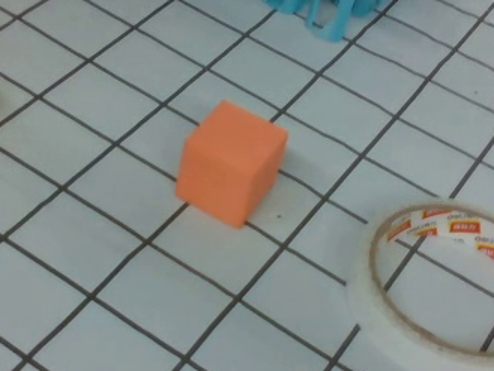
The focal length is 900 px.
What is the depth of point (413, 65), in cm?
52.0
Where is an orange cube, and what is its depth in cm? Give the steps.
Pixel: (231, 161)
Endpoints: (205, 211), (253, 114)
Size in the image = sqrt((253 - 205)^2 + (211 - 114)^2) = 108 px
True size: about 5.0 cm
Distance = focal length * true size / size in the image = 900 * 5.0 / 108 = 41.7 cm
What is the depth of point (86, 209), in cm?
41.7
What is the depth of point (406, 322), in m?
0.381
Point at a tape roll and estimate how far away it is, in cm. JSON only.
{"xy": [448, 364], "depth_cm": 37.7}
